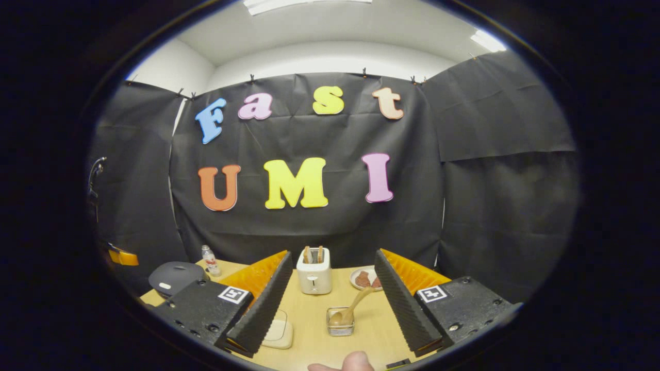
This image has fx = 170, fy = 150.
- is the spot at pixel (349, 205) nearer to camera compared to the spot at pixel (386, 308)
- Nope
- I'd like to know which is nearer the camera: the spot at pixel (431, 103) or the spot at pixel (196, 142).
- The spot at pixel (196, 142)
- Let me know the depth of the spot at pixel (319, 146).
- 96.3 cm
- Estimate how far from the lens the spot at pixel (370, 224) is.
- 92.6 cm
- what depth is the spot at pixel (460, 259) at
- 66.7 cm
